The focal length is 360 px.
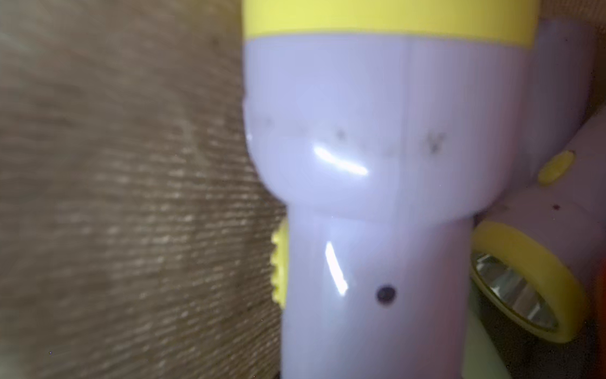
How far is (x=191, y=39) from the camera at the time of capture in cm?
6.6

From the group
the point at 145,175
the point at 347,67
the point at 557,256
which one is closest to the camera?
the point at 347,67

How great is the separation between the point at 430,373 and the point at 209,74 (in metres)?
0.064

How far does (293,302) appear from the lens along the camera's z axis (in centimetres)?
6.8

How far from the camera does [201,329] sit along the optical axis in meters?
0.098

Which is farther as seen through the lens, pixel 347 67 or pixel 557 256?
pixel 557 256

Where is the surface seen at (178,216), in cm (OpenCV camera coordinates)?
(-2.4, 0.5, 8.1)

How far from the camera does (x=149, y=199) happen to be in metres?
0.074

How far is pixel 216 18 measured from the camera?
0.067 meters

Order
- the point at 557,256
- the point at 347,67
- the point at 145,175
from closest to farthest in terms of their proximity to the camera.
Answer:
the point at 347,67 → the point at 145,175 → the point at 557,256

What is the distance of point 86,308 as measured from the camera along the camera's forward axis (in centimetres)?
7.2

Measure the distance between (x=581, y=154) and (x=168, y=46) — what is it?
13.4cm

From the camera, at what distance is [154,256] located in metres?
0.079

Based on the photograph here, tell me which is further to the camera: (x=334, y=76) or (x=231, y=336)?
(x=231, y=336)

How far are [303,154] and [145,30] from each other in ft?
0.101

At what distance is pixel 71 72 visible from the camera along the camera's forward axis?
0.192 ft

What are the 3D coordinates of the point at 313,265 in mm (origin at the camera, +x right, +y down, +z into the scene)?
(2, 12, 63)

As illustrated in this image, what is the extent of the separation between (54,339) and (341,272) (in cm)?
4.9

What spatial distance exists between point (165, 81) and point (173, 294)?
0.044 metres

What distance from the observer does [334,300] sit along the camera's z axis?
6.2 cm

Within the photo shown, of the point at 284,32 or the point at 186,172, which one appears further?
the point at 186,172

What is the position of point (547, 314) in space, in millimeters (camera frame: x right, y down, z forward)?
(83, 40, 112)

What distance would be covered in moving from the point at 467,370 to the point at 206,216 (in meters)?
0.092
